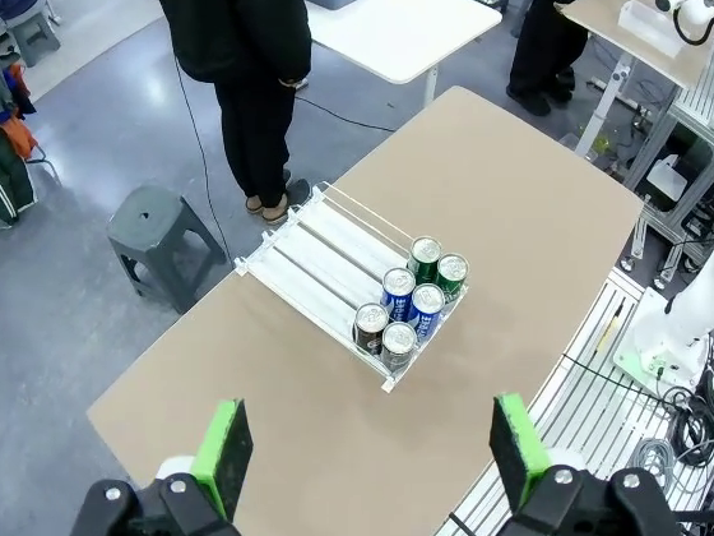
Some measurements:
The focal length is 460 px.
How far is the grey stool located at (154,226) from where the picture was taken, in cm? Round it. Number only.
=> 150
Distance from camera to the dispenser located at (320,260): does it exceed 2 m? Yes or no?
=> no
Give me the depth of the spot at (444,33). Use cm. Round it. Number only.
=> 130
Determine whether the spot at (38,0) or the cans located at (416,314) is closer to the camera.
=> cans located at (416,314)
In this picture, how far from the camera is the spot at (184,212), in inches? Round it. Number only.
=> 61
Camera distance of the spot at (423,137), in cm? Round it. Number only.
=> 106
